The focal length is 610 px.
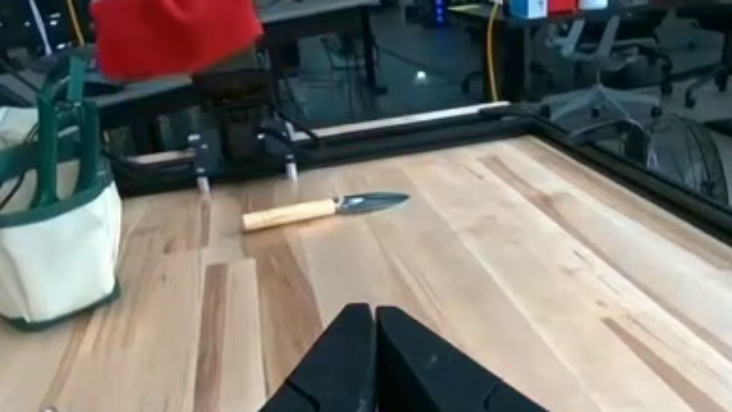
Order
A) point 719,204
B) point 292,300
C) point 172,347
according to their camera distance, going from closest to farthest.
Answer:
1. point 172,347
2. point 292,300
3. point 719,204

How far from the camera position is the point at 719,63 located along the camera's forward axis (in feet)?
11.846

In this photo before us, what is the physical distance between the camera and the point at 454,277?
0.480 meters

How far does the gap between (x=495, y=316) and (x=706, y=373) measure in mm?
127

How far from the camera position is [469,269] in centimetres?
49.1

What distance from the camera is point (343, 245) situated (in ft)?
1.811

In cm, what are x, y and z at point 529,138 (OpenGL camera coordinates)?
(20.5, 8.5, -79.1)

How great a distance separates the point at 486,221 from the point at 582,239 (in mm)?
87

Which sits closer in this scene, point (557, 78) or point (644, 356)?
point (644, 356)

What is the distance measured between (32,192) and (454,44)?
3.347m

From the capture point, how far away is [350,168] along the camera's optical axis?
2.478 feet

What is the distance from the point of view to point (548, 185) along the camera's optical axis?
2.095 feet

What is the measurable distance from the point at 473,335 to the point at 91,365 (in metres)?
0.263

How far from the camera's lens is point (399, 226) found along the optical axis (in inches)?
22.82

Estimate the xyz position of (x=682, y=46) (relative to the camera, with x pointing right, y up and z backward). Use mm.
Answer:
(1866, 946, -3767)

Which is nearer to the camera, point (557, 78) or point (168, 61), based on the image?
point (168, 61)

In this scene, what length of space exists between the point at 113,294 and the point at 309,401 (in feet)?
1.573

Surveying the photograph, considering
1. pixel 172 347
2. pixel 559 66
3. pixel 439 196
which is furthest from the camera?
pixel 559 66

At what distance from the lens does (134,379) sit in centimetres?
39.1

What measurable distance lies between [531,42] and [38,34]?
2792 mm

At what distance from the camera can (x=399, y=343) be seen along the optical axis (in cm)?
8.7

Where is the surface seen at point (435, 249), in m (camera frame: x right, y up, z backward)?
(0.058, -0.037, -0.528)

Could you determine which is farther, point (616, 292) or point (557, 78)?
point (557, 78)
